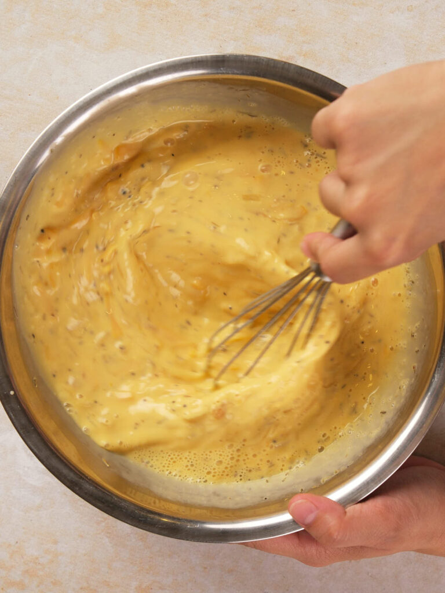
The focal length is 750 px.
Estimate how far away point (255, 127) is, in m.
0.457
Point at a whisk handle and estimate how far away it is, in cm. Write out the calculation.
Position in the image: (340, 234)
Endpoints: (318, 275), (347, 222)
Size in the image = sqrt((347 - 318)^2 + (275 - 222)^2) = 60 px
Actual size ≈ 2.8 cm
Distance from the camera = focal length * actual size / size in the image = 750 * 2.8 / 60 = 35.0 cm
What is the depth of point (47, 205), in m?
0.430
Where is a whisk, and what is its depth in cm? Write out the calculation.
Position in the image: (292, 306)
Endpoints: (215, 377), (354, 233)
Size in the image = sqrt((354 - 215)^2 + (377 - 233)^2) = 200 px
Actual size ≈ 11.5 cm
Distance from the camera = focal length * actual size / size in the image = 750 * 11.5 / 200 = 43.1 cm
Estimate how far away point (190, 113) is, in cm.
44.7
